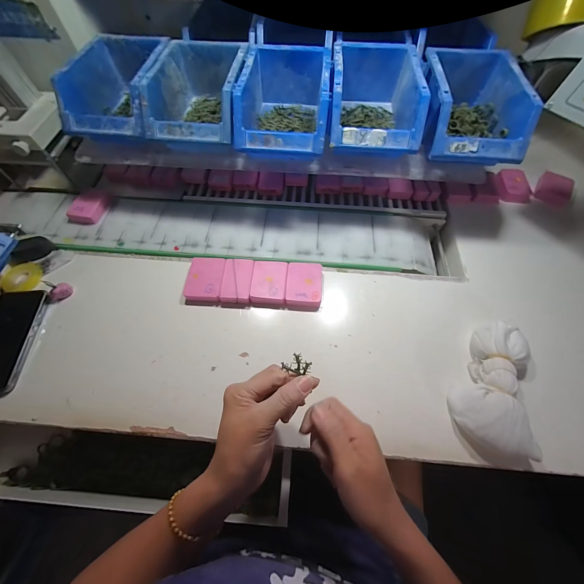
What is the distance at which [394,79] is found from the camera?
1.420ft

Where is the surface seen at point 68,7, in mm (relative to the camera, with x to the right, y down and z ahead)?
(-334, -424, 393)

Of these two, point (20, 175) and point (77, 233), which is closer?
point (77, 233)

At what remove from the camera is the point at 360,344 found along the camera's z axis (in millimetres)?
375

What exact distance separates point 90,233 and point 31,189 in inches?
7.52

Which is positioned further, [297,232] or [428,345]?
[297,232]

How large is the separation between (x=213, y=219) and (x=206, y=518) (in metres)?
0.411

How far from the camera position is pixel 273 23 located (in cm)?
48.8

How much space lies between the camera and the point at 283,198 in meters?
0.507

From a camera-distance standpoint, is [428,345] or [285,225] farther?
[285,225]

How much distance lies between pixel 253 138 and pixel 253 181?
0.468 feet

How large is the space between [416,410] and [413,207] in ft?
1.182

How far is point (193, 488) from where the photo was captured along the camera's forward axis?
0.782 ft

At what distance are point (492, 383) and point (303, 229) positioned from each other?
343 mm

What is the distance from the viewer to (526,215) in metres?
0.485

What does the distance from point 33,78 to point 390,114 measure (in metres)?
0.605

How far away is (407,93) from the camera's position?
0.379 m

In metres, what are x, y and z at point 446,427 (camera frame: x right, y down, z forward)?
(0.190, 0.167, 0.325)

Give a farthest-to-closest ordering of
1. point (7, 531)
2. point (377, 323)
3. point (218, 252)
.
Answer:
point (7, 531), point (218, 252), point (377, 323)

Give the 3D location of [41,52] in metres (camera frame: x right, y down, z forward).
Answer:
(-0.440, -0.419, 0.462)

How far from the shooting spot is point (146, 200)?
0.500 m

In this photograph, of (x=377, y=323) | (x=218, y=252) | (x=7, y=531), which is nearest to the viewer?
(x=377, y=323)

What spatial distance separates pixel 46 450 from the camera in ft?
1.297
